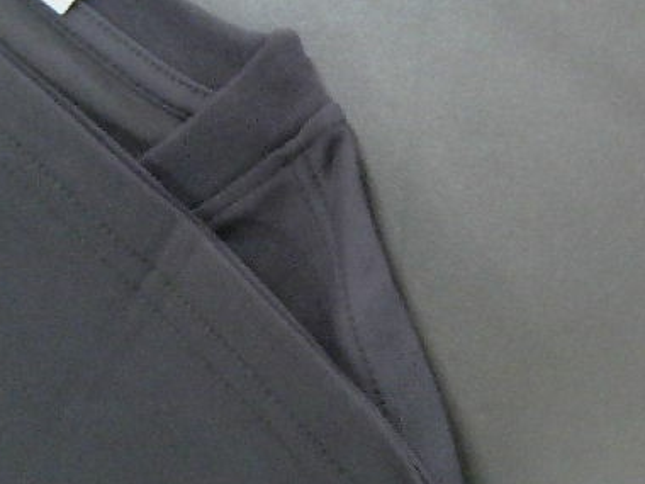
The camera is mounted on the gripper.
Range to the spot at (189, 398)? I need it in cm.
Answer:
18.1cm.
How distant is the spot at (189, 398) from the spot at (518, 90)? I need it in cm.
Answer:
10.1cm.
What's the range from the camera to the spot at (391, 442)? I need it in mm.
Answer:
167mm.
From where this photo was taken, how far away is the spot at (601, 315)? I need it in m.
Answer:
0.163m.
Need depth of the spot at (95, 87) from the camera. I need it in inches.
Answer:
7.2in.
